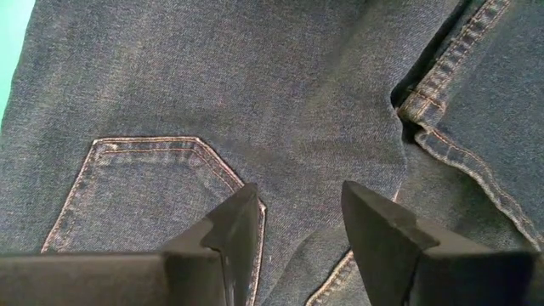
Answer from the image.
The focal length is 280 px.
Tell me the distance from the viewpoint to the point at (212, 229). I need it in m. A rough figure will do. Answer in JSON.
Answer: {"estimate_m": 0.07}
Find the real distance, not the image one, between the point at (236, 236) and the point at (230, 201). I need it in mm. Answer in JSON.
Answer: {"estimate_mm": 18}
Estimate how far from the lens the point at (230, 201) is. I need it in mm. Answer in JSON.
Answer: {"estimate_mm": 84}
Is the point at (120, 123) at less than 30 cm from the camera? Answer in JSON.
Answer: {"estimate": true}
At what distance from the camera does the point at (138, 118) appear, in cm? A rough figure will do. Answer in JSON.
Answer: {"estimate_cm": 16}
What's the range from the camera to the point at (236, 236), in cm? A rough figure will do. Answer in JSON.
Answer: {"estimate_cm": 7}
